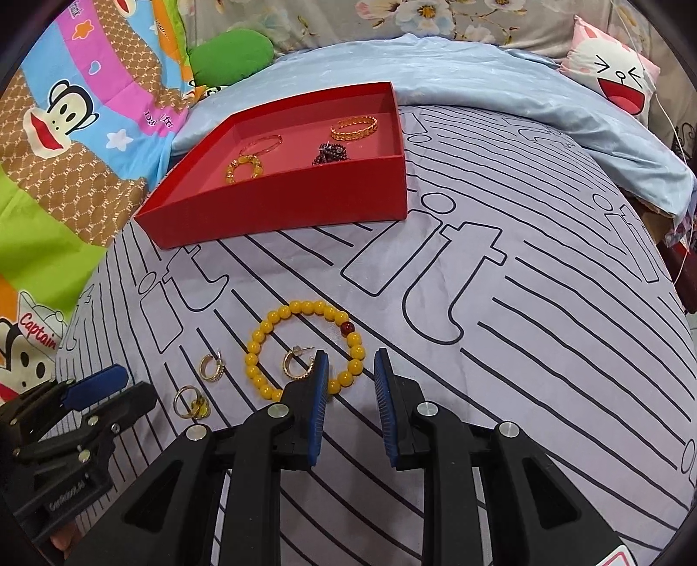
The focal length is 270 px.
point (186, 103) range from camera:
476 mm
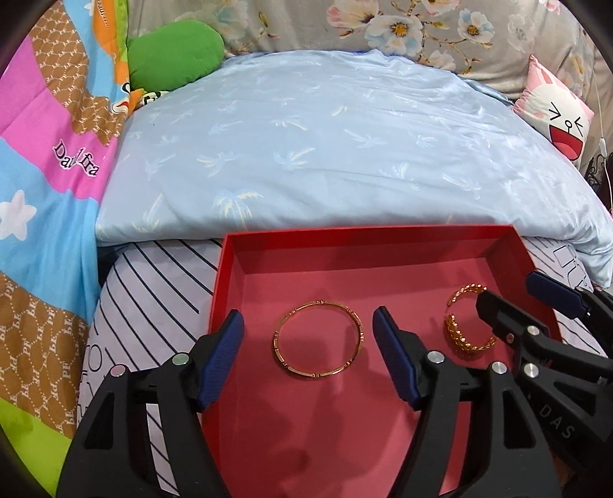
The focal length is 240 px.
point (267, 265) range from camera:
172 mm
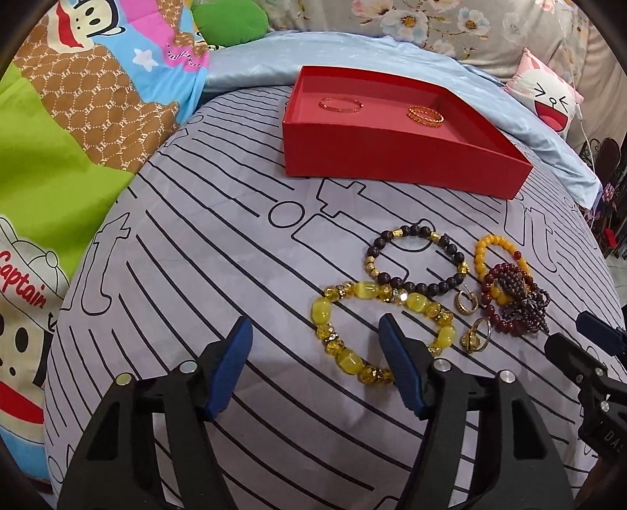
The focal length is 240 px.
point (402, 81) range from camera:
292 mm
